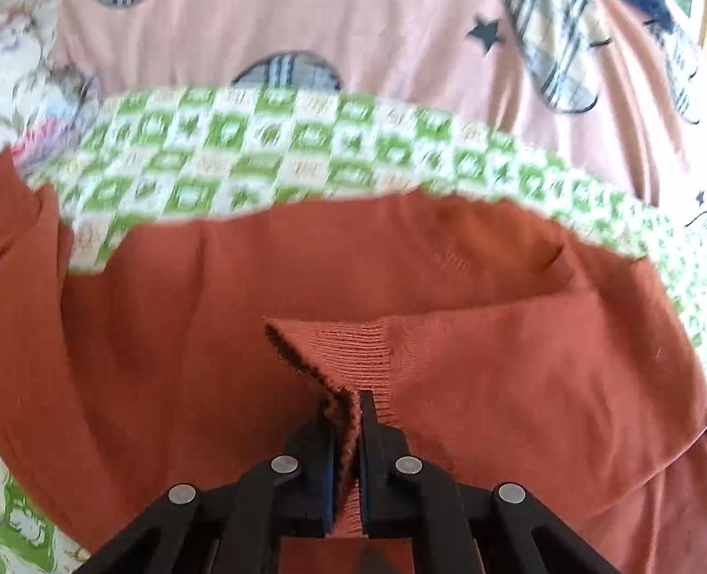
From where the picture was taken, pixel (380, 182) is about 28 centimetres away.
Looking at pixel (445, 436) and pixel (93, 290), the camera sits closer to pixel (445, 436).
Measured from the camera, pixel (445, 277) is 23 centimetres away.
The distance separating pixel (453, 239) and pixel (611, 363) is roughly 15 centimetres.
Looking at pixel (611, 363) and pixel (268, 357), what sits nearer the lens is pixel (268, 357).
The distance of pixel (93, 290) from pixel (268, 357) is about 13 centimetres.
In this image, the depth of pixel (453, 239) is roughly 25 centimetres.
